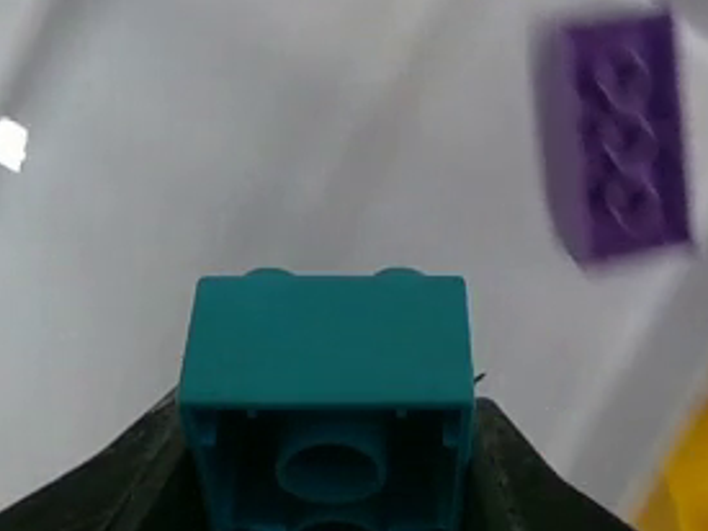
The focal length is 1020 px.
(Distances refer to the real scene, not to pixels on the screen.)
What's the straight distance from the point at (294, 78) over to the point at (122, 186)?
About 2.0 inches
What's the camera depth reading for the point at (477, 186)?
About 10.7 inches
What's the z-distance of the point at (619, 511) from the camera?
About 10.7 inches
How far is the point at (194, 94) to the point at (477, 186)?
About 3.1 inches
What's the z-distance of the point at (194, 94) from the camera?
About 9.8 inches
